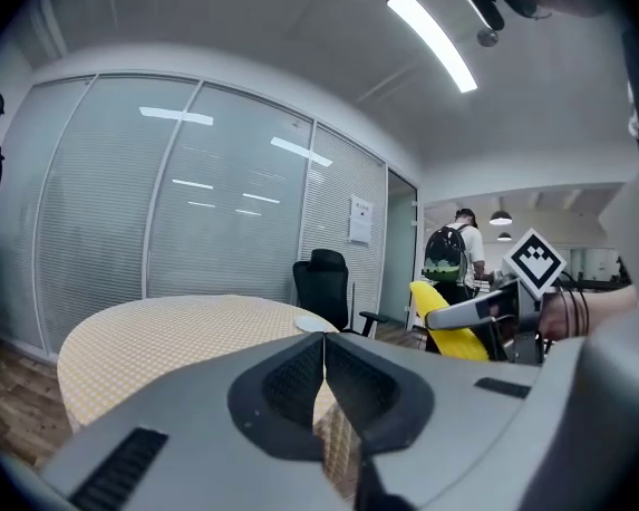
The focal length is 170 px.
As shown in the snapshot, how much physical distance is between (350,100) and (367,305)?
2456 mm

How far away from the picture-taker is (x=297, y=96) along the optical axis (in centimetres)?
124.6

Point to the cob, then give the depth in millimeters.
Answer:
[464, 344], 163 millimeters

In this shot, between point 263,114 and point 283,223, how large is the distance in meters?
0.956

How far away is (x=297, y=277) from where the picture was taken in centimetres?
120.7

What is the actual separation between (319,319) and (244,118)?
4.986 feet

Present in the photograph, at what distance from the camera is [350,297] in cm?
164.9

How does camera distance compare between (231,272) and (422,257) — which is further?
(422,257)

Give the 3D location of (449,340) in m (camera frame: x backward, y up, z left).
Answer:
(-0.177, -0.114, -0.172)

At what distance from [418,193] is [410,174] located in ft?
1.157

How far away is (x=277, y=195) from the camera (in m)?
1.231

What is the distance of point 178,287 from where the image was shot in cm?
89.4

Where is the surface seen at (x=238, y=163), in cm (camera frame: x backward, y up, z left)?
(-105.4, 66.5, 58.8)

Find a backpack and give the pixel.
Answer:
(446, 256)

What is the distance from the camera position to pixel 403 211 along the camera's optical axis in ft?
8.242

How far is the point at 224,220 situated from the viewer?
1.041m

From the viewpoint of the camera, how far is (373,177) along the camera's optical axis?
1808 mm

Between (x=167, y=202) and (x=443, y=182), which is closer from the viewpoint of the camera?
(x=167, y=202)
